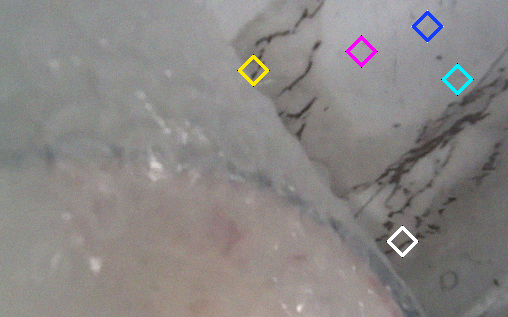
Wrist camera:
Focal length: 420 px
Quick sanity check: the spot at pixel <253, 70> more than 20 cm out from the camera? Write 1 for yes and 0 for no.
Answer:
0
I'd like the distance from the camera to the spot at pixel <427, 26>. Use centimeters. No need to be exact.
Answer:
11
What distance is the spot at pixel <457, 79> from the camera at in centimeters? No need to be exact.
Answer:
11
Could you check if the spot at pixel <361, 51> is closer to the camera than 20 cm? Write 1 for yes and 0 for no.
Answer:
1
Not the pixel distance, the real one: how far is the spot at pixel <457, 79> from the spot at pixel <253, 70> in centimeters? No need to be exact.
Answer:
5
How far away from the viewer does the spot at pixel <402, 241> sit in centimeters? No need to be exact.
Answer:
11
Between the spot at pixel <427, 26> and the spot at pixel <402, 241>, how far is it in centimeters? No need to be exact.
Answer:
5
